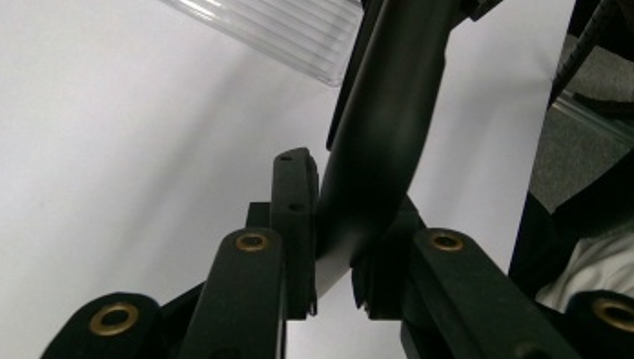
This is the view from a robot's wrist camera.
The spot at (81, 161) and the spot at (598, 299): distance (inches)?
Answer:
9.4
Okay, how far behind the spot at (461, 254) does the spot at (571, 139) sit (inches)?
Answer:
46.3
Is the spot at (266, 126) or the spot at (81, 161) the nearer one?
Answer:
spot at (81, 161)
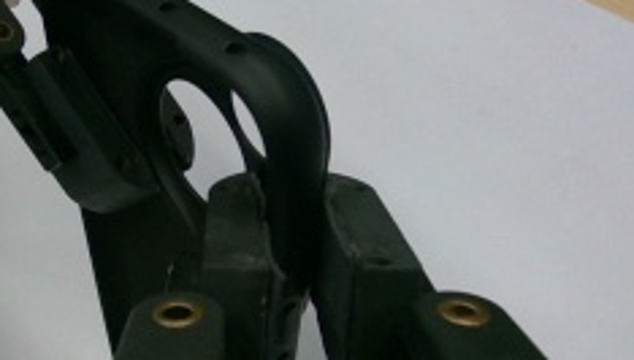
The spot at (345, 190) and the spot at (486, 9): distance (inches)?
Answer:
14.6
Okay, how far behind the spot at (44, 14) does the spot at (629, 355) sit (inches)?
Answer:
5.7
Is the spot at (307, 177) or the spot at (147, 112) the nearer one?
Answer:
spot at (307, 177)
